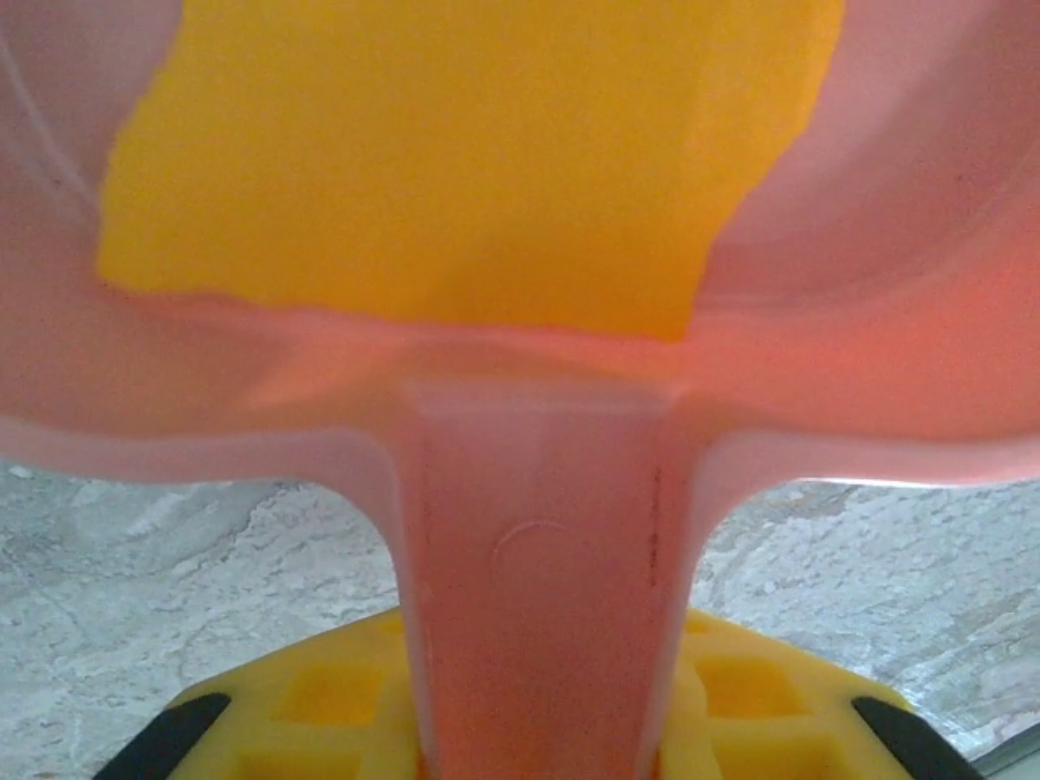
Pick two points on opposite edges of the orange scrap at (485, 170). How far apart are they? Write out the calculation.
Actual size ≈ 7.9 cm
Edges: (109, 170), (767, 170)
Size in the image = 767 − 109 = 658 px
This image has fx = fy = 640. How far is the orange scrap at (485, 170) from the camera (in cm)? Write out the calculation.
Depth = focal length × actual size ÷ size in the image = 640 × 7.9 ÷ 658 = 7.7 cm
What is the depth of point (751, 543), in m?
0.12
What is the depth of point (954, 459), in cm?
5.6
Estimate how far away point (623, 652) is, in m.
0.06
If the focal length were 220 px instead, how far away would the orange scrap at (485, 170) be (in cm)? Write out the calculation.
Depth = focal length × actual size ÷ size in the image = 220 × 7.9 ÷ 658 = 2.6 cm
